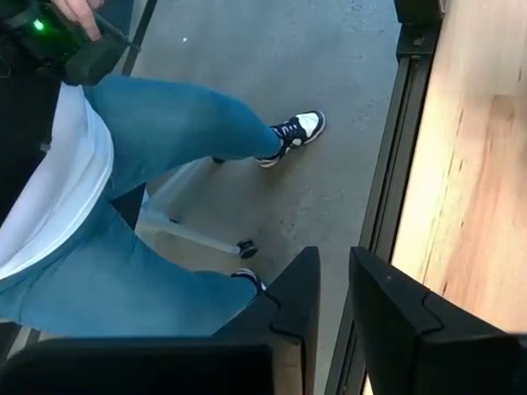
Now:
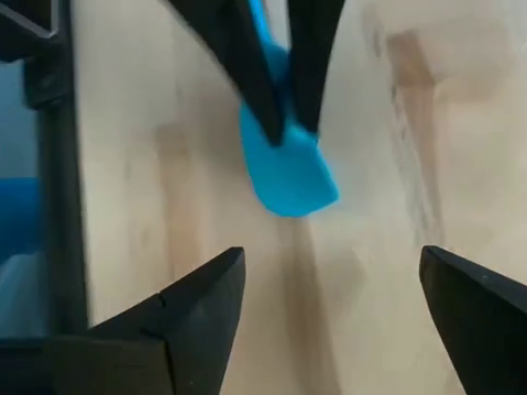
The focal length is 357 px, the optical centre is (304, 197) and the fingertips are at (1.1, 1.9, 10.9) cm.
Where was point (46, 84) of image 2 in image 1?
[418, 43]
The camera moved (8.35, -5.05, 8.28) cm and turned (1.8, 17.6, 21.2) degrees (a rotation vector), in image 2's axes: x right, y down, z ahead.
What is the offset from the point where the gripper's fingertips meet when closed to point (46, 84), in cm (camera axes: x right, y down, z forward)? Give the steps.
Same point in image 1: (418, 43)
Lens distortion: small
Corrected for the turn = (418, 43) rotated by (-1.8, -17.6, -21.2) degrees = (248, 50)
Parallax in x = 248 - 46 = 202 px
Pixels from centre = 248 - 304 = -56 px
Depth = (focal length · move right - pixels from centre · move ahead) / parallax = (357 · 8.35 - (-56) · 8.28) / 202 = (2980.95 - (-463.68)) / 202 = 3444.63 / 202 = 17.1 cm
Right of the camera ≈ -12.6 cm
Down from the camera ≈ -5.5 cm
Offset = (right, down, depth) - fingertips = (-12.6, -5.5, 17.1) - (1.1, 1.9, 10.9) = (-13.7, -7.4, 6.2) cm
If I closed now, would that point be between the fingertips? no
